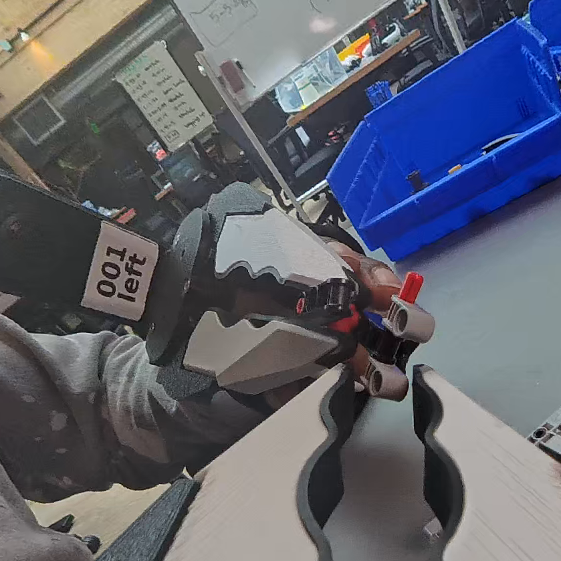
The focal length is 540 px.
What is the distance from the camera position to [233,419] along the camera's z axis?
0.378 metres

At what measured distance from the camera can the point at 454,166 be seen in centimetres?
71.6

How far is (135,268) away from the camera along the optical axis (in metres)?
0.284

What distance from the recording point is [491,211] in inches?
20.37
